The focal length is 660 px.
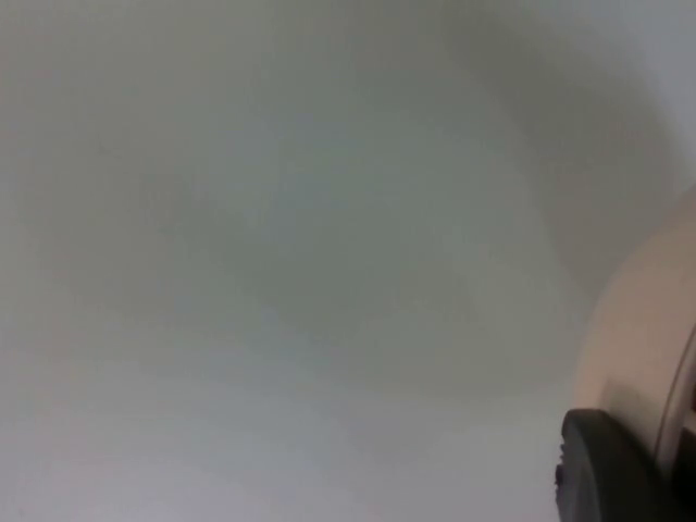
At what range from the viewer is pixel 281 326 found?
0.230 meters

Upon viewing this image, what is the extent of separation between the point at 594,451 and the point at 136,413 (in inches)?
6.73

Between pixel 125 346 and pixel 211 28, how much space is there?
0.108 meters

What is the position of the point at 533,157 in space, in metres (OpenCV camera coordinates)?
(0.062, -0.040, 0.231)

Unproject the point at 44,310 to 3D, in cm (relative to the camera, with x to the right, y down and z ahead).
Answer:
(-10.1, 1.2, 22.1)

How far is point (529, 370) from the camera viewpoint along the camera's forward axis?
242 millimetres

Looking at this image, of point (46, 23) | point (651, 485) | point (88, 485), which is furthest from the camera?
point (88, 485)

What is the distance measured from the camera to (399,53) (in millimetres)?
222

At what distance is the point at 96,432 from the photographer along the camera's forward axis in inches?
9.00

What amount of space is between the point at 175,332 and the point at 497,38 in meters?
0.146

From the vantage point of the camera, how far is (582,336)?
0.242 meters

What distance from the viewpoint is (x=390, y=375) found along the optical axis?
0.236 metres

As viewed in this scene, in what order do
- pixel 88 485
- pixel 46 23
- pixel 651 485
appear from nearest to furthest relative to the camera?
pixel 651 485 → pixel 46 23 → pixel 88 485

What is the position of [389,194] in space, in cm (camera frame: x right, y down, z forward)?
(1.3, -2.7, 22.7)

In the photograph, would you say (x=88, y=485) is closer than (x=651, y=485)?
No

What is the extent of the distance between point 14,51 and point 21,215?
5.1 cm

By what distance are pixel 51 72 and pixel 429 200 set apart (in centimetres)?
12.8

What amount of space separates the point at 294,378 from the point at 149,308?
55mm

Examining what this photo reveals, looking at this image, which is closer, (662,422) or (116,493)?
(662,422)

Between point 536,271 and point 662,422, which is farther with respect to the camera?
point 536,271

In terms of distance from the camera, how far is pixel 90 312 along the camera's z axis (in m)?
0.223

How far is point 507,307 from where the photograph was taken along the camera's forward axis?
0.778ft

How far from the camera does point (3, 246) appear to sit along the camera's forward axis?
0.712 feet
